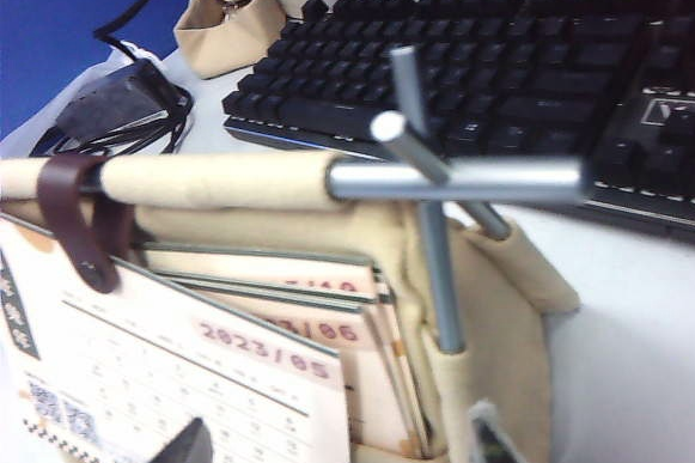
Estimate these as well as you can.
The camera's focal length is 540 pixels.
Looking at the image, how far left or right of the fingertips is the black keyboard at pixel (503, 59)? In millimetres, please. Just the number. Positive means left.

-67

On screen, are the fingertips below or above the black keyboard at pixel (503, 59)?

below

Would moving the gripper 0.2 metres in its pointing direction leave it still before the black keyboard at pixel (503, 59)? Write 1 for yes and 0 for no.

1

